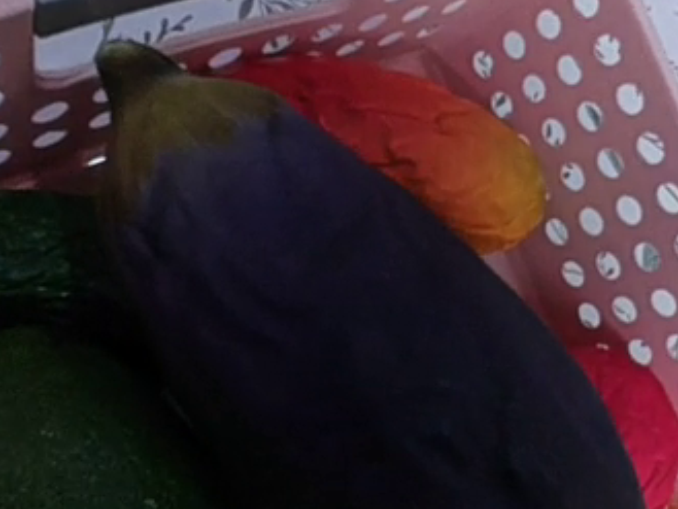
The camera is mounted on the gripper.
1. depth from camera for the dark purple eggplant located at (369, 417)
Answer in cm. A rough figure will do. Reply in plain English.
In camera coordinates, the dark purple eggplant located at (369, 417) has a depth of 10 centimetres.
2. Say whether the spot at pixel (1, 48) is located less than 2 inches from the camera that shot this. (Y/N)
N.
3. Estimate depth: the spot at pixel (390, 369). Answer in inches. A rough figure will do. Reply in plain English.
Relative to the camera, the spot at pixel (390, 369) sits at a depth of 4 inches.
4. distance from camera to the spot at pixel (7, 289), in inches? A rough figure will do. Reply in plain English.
From where the picture was taken, the spot at pixel (7, 289) is about 5 inches away.
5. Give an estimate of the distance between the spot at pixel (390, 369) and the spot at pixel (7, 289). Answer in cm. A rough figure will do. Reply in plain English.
The real-world distance between the spot at pixel (390, 369) and the spot at pixel (7, 289) is approximately 9 centimetres.
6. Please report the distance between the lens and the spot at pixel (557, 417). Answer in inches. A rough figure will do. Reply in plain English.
From the lens, the spot at pixel (557, 417) is about 4 inches away.
